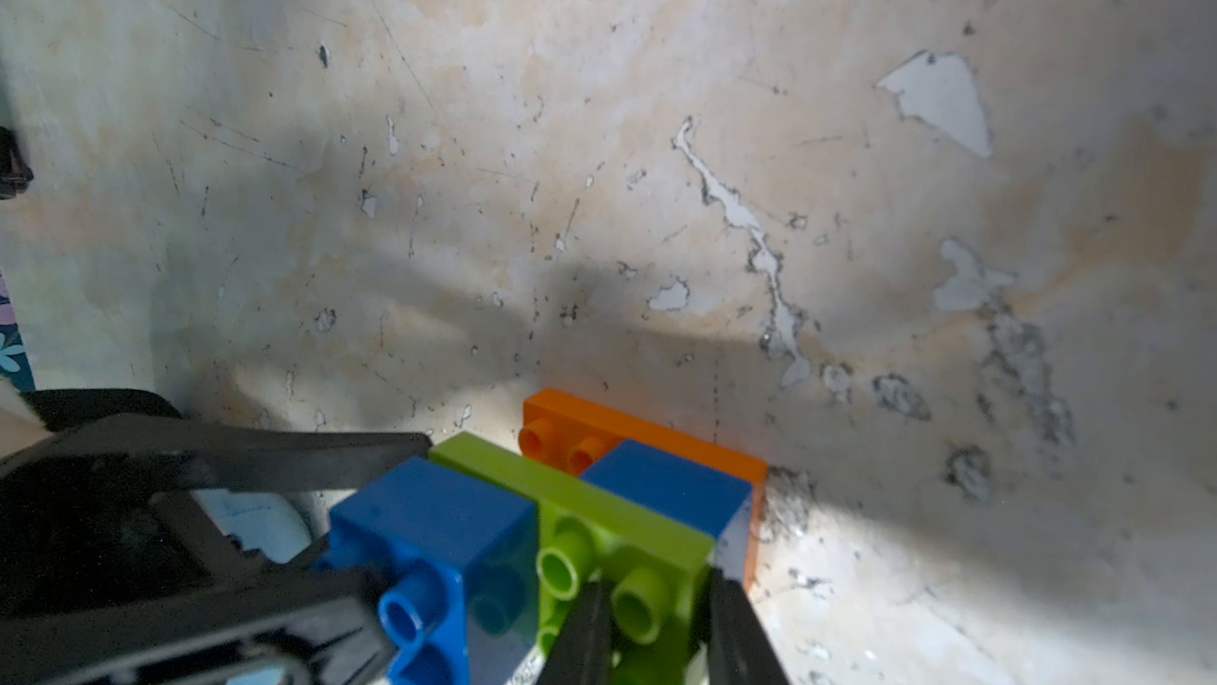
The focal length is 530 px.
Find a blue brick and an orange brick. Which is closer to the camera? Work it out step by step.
Blue brick: at (698, 496), depth ≈ 9.7 cm
Orange brick: at (573, 431), depth ≈ 12.4 cm
Comparison: 9.7 < 12.4
Closer to the camera: blue brick
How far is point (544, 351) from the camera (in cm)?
13.6
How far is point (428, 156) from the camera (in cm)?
14.2
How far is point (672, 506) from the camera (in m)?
0.09
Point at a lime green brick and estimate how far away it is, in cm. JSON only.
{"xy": [604, 539], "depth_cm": 8.6}
